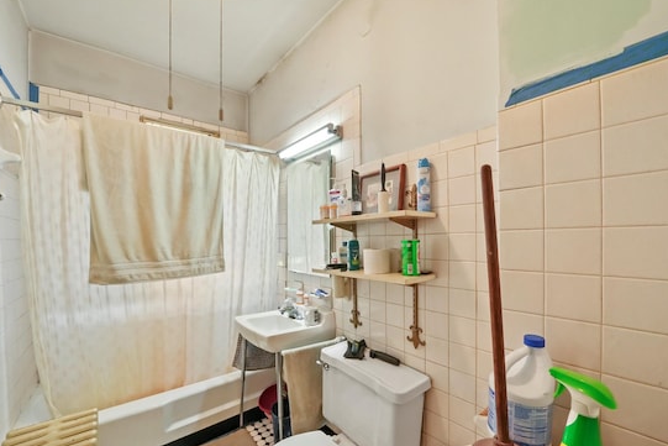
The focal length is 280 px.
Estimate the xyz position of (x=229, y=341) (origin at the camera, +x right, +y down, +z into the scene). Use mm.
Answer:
(-778, 891, 2034)

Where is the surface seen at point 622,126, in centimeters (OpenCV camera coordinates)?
(72, -24, 70)

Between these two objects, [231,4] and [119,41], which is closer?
[231,4]

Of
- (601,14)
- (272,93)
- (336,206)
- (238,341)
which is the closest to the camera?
(601,14)

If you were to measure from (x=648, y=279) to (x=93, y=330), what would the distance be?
8.00 feet

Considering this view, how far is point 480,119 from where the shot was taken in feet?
3.51

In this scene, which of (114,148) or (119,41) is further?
(119,41)

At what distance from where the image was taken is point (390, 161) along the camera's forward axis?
139cm

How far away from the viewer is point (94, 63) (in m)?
2.12

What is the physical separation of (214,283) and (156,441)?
37.9 inches

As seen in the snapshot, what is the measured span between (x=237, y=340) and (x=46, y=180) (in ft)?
4.74

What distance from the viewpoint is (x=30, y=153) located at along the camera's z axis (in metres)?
1.46

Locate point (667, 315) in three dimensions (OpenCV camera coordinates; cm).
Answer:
(77, 22, 62)

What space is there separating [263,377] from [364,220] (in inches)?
56.3

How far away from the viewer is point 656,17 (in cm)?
67

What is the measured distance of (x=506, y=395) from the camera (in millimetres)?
655

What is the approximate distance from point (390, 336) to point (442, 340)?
0.94 feet

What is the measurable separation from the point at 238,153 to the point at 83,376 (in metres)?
1.68

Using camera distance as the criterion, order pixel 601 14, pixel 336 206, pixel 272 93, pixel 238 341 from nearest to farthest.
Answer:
pixel 601 14 → pixel 336 206 → pixel 238 341 → pixel 272 93

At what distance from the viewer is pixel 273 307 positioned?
2.26 meters

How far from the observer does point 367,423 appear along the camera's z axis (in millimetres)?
1160

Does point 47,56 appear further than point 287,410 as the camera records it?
Yes

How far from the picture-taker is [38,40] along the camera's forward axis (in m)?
1.95
